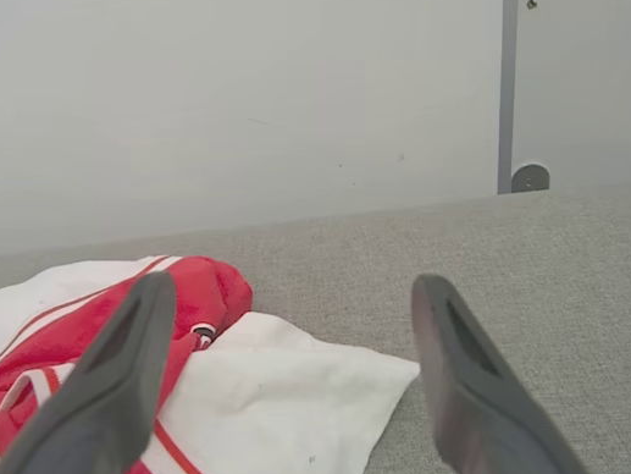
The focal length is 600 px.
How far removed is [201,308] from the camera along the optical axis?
286 mm

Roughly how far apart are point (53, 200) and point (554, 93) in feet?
1.801

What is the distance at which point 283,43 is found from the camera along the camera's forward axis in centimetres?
56.4

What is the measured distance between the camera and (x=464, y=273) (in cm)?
36.3

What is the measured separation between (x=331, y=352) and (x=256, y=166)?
39.5 cm

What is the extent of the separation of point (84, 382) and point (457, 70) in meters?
0.563

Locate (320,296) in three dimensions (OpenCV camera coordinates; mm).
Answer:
(2, 34, 357)

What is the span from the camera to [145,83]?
22.74 inches

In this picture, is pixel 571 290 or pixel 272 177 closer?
pixel 571 290

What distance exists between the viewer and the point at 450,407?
3.37 inches

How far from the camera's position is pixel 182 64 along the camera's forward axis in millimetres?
569

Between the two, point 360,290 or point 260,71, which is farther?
point 260,71

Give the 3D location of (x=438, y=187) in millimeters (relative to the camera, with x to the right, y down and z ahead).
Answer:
(131, -53, 655)

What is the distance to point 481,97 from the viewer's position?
0.604m

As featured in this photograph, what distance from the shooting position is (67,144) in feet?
1.988

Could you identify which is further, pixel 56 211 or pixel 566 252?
pixel 56 211

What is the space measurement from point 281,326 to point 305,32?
369 millimetres
